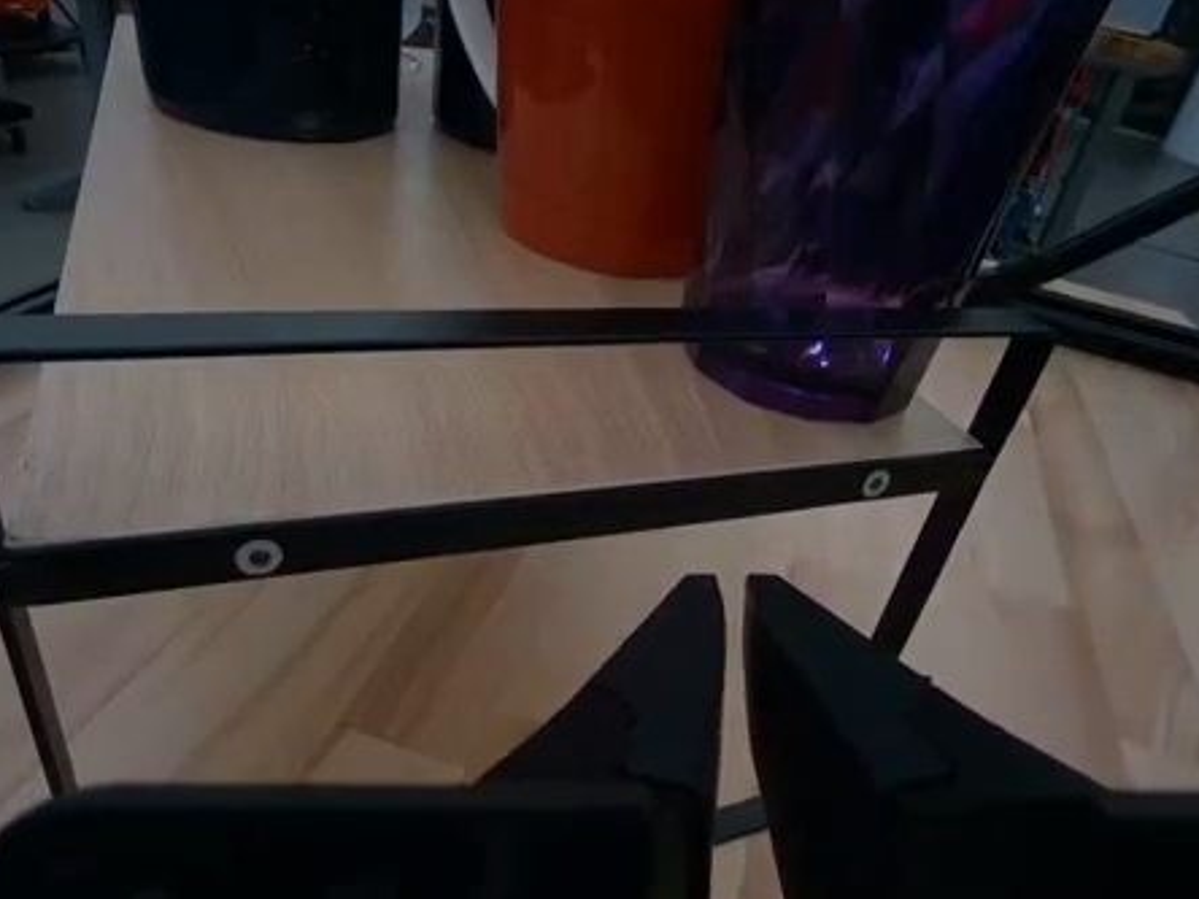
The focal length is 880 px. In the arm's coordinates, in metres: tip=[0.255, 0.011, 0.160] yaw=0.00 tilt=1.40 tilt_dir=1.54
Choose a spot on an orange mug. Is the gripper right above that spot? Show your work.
Orange mug: at (595, 60)
Going straight down, the gripper lands: below the image
Error right in the image ~ -0.039 m
Error up in the image ~ 0.164 m
Image right, in the arm's axes = (cos(yaw), sin(yaw)) = (cos(0.00), sin(0.00)) = (1.000, 0.000)
Image up, in the arm's axes = (-sin(yaw), cos(yaw)) = (0.000, 1.000)
Move = error right * image right + error up * image up = -0.039 * (1.000, 0.000) + 0.164 * (0.000, 1.000) = (-0.039, 0.164) m
Goal = tip + move = (0.255, 0.011) + (-0.039, 0.164) = (0.216, 0.175) m
Distance to move = sqrt((-0.039)**2 + 0.164**2) = 0.169 m
Lined up (within 0.02 m)? 0.169 >= 0.02, so no
